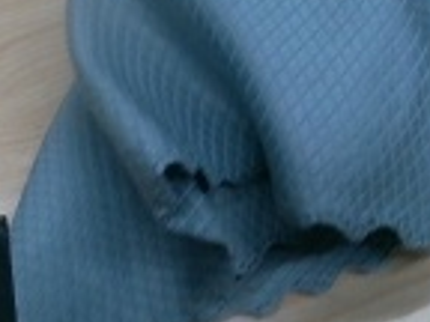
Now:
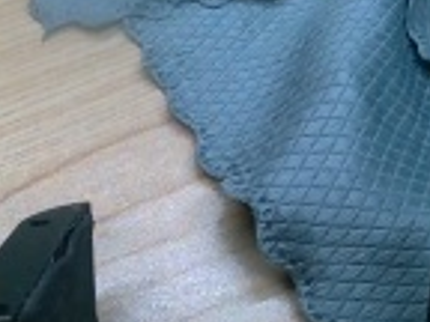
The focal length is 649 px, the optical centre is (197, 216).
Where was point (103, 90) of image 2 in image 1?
hidden
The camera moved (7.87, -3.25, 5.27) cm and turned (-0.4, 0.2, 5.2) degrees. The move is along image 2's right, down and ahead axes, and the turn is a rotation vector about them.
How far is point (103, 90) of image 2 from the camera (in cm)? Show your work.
Same point in image 1: hidden, so can't triangulate
Depth ≈ 13.3 cm
